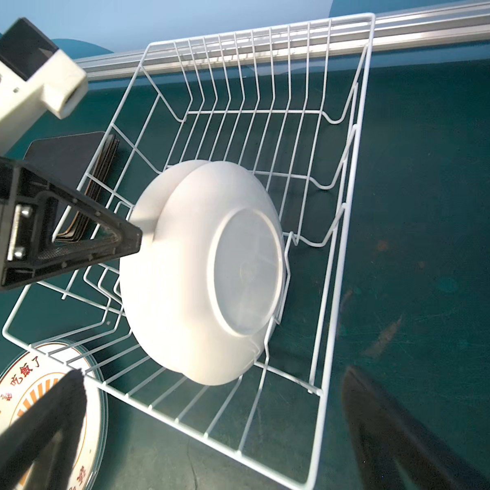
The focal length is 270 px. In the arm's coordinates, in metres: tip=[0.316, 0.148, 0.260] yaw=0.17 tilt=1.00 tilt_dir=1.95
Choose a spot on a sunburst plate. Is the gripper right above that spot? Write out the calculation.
Sunburst plate: pixel (12, 402)
Spot straight below the gripper: (275, 382)
Gap right in the picture ≈ -0.356 m
Gap up in the picture ≈ -0.019 m
Picture right, in the arm's axes = (cos(yaw), sin(yaw)) = (cos(0.17), sin(0.17)) = (0.986, 0.169)
Picture up, in the arm's axes = (-sin(yaw), cos(yaw)) = (-0.169, 0.986)
Move = gap right × picture right + gap up × picture up = -0.356 × (0.986, 0.169) + (-0.019) × (-0.169, 0.986) = (-0.348, -0.079) m
Target = tip + move = (0.316, 0.148) + (-0.348, -0.079) = (-0.032, 0.069) m
Length of the move = √((-0.348)² + (-0.079)²) = 0.357 m
Lined up (within 0.02 m)? 0.357 ≥ 0.02, so no
